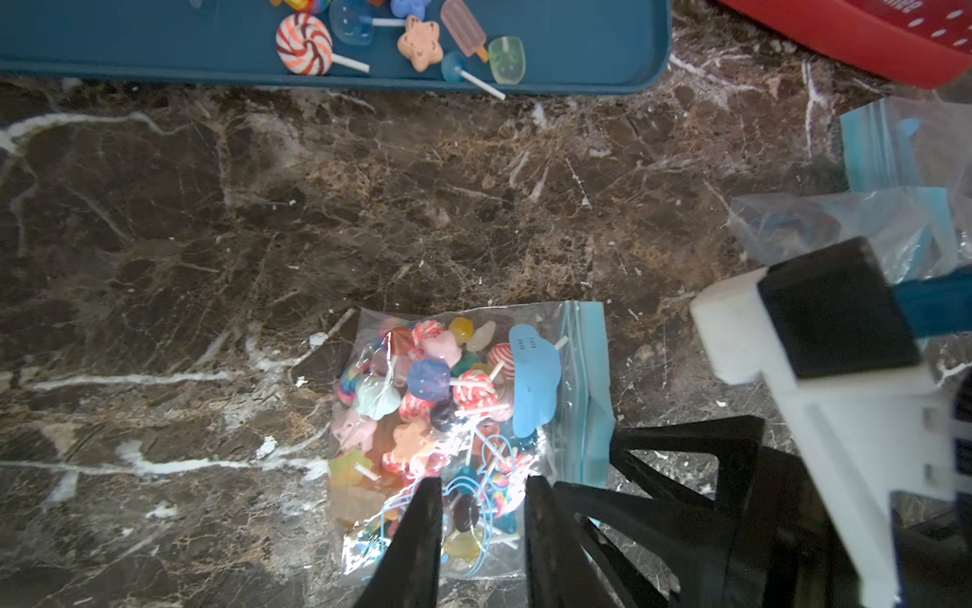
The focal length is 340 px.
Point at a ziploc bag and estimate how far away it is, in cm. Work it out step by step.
Pixel: (413, 427)
Opposite edges: (339, 447), (611, 436)
Apparent size = √((611 − 339)² + (447 − 436)²) = 272 px
Real size ≈ 14.6 cm
Distance from the camera = focal length × real size / apparent size = 340 × 14.6 / 272 = 18.2 cm
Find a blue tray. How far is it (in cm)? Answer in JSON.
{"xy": [599, 45], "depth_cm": 21.8}
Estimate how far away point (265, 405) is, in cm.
18.1
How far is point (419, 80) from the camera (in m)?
0.184
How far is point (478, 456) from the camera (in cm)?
17.8
